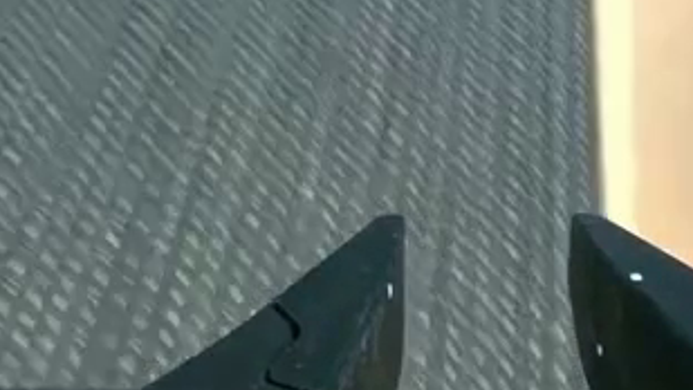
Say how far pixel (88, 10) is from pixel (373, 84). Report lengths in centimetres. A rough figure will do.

Close to 10 centimetres.

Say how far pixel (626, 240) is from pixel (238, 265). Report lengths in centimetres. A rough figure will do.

Close to 13 centimetres.

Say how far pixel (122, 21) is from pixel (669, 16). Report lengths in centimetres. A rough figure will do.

Close to 19 centimetres.

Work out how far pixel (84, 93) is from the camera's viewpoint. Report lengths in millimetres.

230 millimetres, roughly.

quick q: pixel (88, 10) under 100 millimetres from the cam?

No

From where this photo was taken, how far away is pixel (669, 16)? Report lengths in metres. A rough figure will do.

Looks like 0.25 metres.

